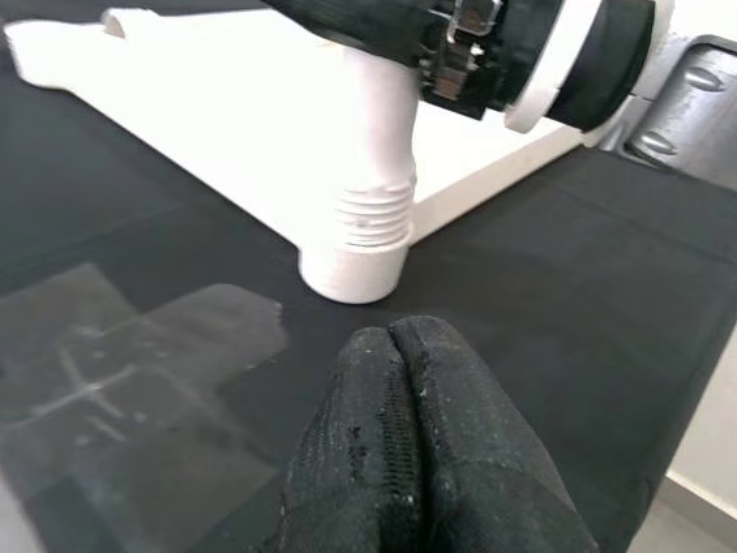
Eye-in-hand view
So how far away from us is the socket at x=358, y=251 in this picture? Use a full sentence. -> Relative to the camera, the socket at x=358, y=251 sits at a depth of 266 mm.
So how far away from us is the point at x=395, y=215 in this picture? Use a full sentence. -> Relative to the camera, the point at x=395, y=215 sits at a depth of 267 mm.
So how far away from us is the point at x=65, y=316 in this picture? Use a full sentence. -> Relative to the camera, the point at x=65, y=316 sits at a depth of 254 mm.
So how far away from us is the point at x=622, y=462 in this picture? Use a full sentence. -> Relative to the camera, the point at x=622, y=462 sits at a depth of 246 mm.
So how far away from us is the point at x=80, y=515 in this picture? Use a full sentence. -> Relative to the camera, the point at x=80, y=515 sits at a depth of 187 mm.
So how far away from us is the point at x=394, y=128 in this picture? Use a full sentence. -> Relative to the camera, the point at x=394, y=128 sits at a depth of 235 mm.
